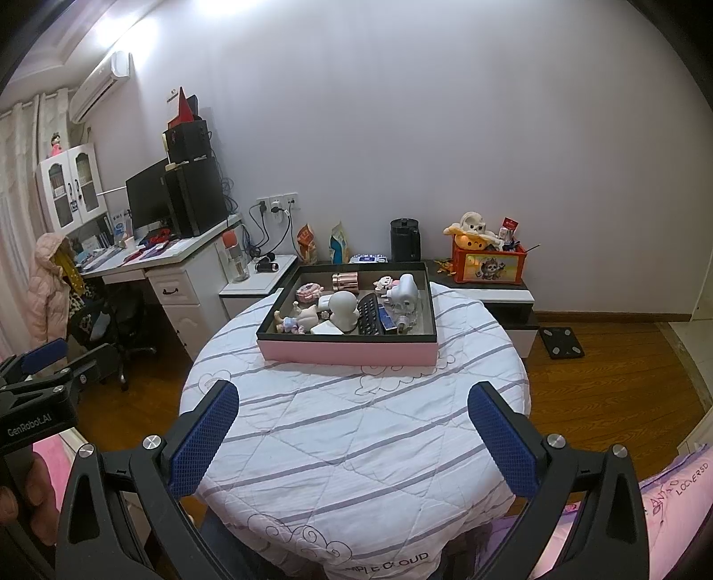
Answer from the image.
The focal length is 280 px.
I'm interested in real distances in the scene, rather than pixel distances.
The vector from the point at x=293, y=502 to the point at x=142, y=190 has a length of 1.89 m.
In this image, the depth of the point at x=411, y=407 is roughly 0.35 m.
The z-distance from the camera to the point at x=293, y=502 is 0.25 m.
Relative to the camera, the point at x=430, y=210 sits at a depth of 1.25 m.
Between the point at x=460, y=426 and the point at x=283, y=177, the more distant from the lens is the point at x=283, y=177.
